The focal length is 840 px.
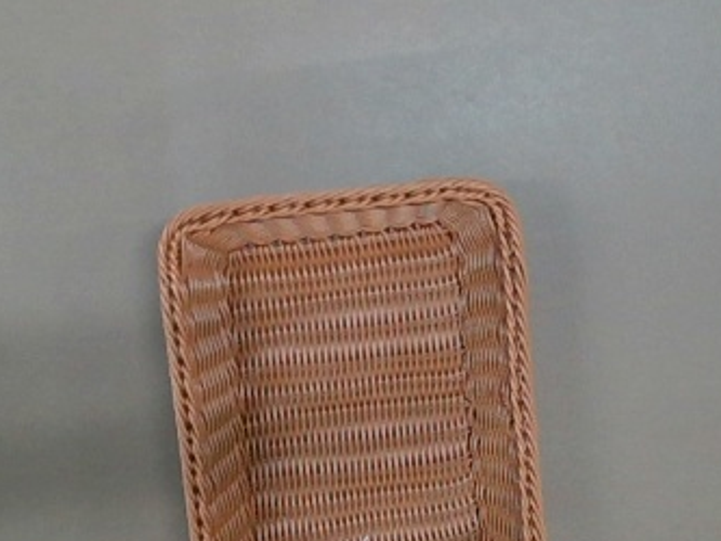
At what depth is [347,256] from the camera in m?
0.612

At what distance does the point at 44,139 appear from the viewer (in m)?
0.612

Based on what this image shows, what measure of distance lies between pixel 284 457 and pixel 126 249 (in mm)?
193

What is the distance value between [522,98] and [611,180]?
8.9 centimetres

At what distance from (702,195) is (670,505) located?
0.237 m

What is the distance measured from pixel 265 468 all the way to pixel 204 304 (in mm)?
135

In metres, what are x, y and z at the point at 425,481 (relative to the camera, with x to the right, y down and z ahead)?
(0.049, 0.158, 0.628)

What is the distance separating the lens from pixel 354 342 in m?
0.619

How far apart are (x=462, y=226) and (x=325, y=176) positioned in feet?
0.350

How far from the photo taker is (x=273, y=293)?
0.615 m

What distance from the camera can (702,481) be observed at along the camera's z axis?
0.635 meters

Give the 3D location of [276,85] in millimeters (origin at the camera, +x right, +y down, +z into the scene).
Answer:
(-61, -134, 608)

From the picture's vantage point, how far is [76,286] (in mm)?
621

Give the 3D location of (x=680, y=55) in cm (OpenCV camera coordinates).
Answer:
(23.5, -15.8, 60.6)

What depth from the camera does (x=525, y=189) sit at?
0.615m

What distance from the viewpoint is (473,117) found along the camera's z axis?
0.610 metres

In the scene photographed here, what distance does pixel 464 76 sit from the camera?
608 millimetres

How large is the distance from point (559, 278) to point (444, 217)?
0.102 metres
